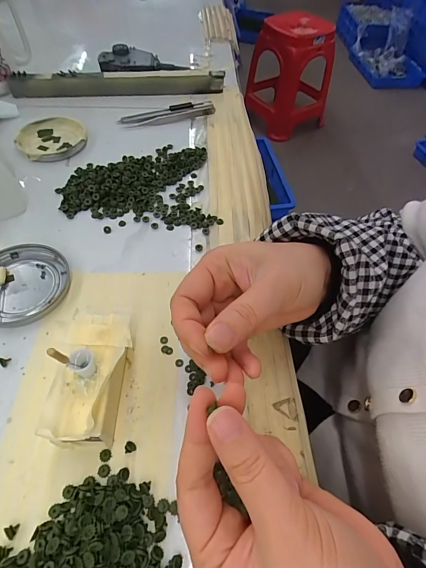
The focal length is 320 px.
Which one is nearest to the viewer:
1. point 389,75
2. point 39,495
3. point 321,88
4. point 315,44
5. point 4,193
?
point 39,495

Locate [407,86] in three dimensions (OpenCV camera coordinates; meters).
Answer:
(1.308, -1.329, 2.180)

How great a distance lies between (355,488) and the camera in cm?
26.0

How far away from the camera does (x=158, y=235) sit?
1.042ft

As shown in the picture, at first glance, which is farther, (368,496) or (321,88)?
(321,88)

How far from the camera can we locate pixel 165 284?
28.3 cm

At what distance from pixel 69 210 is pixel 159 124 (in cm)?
18.8

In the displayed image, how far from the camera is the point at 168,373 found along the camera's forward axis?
23.9cm

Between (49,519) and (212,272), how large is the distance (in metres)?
0.170

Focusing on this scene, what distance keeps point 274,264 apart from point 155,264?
0.426 ft

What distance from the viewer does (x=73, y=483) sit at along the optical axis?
19.7cm

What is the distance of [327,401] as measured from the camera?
33.4 centimetres

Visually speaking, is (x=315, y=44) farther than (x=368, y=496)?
Yes

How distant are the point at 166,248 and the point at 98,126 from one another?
0.232 meters

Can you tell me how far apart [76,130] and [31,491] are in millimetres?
386

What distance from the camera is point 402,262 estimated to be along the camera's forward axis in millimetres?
279

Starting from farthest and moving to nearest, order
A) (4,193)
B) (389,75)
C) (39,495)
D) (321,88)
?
(389,75) > (321,88) > (4,193) > (39,495)

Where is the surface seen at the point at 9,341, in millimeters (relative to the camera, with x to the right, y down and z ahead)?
(-155, 44, 247)

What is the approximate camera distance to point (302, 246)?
0.231m

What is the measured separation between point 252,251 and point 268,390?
0.101m

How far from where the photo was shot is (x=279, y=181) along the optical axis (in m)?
1.006

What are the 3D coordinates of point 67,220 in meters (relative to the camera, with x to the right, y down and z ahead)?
(-0.146, -0.064, 0.325)

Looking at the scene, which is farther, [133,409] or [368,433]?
[368,433]
